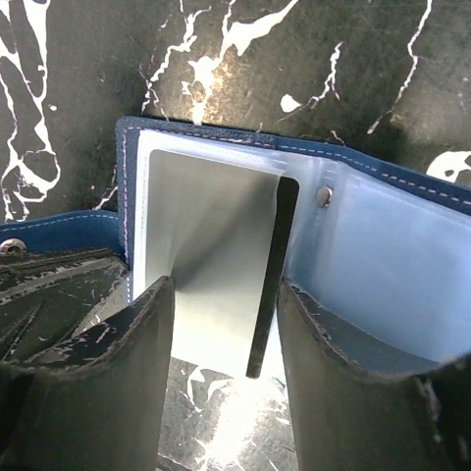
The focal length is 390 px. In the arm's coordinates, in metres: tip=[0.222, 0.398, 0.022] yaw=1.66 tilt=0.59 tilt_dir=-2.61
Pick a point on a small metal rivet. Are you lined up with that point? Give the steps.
Small metal rivet: at (13, 245)
Where the gripper would land: (227, 289)
Error right in the picture: about -0.074 m
Error up in the picture: about 0.020 m
Picture right, in the arm's axes = (cos(yaw), sin(yaw)) = (cos(1.66), sin(1.66)) = (-0.089, 0.996)
Picture up, in the arm's axes = (-sin(yaw), cos(yaw)) = (-0.996, -0.089)
Move = error right * picture right + error up * picture up = -0.074 * (-0.089, 0.996) + 0.020 * (-0.996, -0.089) = (-0.013, -0.075) m
New position = tip + move = (0.222, 0.398) + (-0.013, -0.075) = (0.209, 0.323) m
Length of the move = sqrt((-0.013)^2 + (-0.075)^2) = 0.076 m
Lined up (within 0.02 m)? 0.076 >= 0.02, so no
